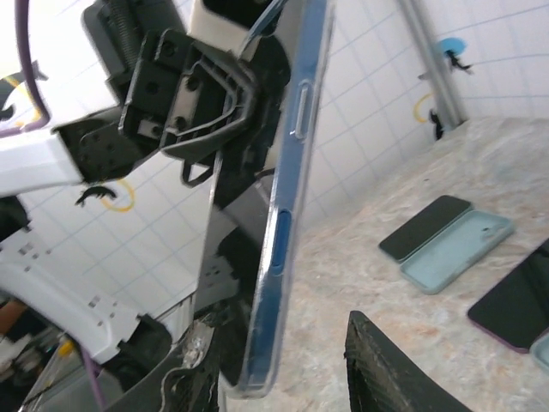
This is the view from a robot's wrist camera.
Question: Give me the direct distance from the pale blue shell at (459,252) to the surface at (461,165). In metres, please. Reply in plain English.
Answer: Straight line: 0.249 metres.

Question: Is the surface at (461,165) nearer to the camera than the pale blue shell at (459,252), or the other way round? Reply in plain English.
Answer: The pale blue shell at (459,252).

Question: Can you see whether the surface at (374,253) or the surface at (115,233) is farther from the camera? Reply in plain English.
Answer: The surface at (115,233), by depth.

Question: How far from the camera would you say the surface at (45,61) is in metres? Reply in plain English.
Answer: That's 0.626 metres.

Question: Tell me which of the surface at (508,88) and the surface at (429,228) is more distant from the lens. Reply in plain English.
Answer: Probably the surface at (508,88).

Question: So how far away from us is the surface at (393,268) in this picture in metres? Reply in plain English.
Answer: It's 0.502 metres away.

